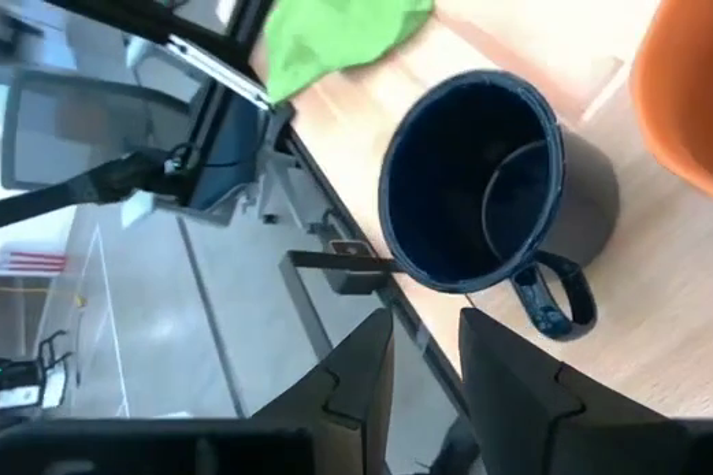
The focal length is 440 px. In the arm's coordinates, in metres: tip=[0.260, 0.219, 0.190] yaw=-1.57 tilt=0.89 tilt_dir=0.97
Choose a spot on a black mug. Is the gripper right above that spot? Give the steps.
Black mug: at (489, 185)
Where the gripper would land: (640, 309)
Error right in the image: about -0.081 m
Error up in the image: about 0.076 m
Image right, in the arm's axes = (cos(yaw), sin(yaw)) = (cos(-1.57), sin(-1.57)) = (0.001, -1.000)
Image up, in the arm's axes = (-sin(yaw), cos(yaw)) = (1.000, 0.001)
Move = error right * image right + error up * image up = -0.081 * (0.001, -1.000) + 0.076 * (1.000, 0.001) = (0.076, 0.081) m
Goal = tip + move = (0.260, 0.219) + (0.076, 0.081) = (0.336, 0.300) m
Distance to move = sqrt(0.076^2 + 0.081^2) = 0.111 m
Lined up (within 0.02 m)? 0.111 >= 0.02, so no
